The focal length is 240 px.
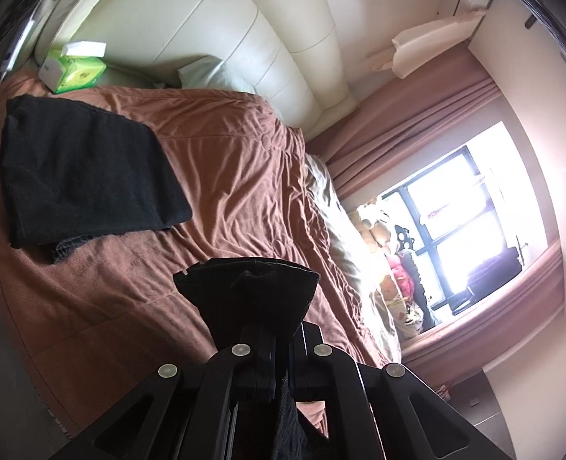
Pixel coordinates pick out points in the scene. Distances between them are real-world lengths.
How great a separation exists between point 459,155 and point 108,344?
9.371ft

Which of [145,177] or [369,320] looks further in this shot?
[369,320]

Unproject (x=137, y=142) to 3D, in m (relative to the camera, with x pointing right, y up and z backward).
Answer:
(-0.243, 0.152, -0.323)

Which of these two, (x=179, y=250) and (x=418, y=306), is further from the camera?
(x=418, y=306)

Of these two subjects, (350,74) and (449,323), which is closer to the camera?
(350,74)

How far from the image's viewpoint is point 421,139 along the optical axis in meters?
1.347

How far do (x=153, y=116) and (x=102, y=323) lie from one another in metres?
0.438

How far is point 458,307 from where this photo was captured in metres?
1.843

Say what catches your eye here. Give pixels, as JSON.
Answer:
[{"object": "dark-framed window", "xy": [464, 220]}]

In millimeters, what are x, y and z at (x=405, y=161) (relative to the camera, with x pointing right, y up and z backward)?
(879, 499, -1487)

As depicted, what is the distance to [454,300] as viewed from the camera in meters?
1.951

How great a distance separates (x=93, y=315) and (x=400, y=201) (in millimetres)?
2534

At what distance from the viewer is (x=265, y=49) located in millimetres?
654

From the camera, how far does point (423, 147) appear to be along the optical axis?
4.575 feet

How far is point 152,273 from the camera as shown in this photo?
29.1 centimetres

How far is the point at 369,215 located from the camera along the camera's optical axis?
1668mm

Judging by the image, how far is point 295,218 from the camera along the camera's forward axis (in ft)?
2.660

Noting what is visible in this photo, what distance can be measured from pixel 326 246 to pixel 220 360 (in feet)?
3.082
